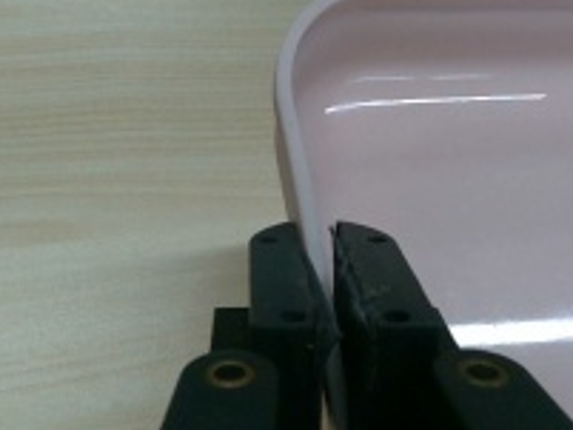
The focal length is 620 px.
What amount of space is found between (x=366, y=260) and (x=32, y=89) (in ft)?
0.55

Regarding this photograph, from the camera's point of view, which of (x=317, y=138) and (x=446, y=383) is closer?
(x=446, y=383)

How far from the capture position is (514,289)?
6.97 inches

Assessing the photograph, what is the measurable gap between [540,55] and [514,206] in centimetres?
4.5

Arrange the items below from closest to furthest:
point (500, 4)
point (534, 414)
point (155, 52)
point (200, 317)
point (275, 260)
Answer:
point (534, 414)
point (275, 260)
point (500, 4)
point (200, 317)
point (155, 52)

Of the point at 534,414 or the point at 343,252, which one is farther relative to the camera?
the point at 343,252

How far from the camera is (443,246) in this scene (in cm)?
17.5

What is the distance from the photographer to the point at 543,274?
180 millimetres

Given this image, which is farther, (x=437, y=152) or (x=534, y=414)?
(x=437, y=152)

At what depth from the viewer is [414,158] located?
0.587 ft

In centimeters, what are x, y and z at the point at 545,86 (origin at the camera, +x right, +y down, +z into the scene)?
(7.8, -3.9, 19.0)

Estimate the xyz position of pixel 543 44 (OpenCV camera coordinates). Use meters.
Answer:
(0.073, -0.049, 0.180)

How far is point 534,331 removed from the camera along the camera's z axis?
176mm

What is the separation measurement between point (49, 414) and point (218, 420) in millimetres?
144

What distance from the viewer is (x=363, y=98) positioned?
0.18 metres

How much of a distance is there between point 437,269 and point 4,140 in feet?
0.49

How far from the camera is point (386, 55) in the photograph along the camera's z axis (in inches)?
6.89

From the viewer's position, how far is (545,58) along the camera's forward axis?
18.5 cm

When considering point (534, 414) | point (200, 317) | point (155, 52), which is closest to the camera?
point (534, 414)

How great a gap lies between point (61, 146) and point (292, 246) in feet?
0.45

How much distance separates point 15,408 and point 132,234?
0.07 meters

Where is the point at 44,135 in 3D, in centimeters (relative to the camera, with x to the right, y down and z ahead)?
(-8.4, -2.8, 21.2)

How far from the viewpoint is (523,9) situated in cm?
17.0
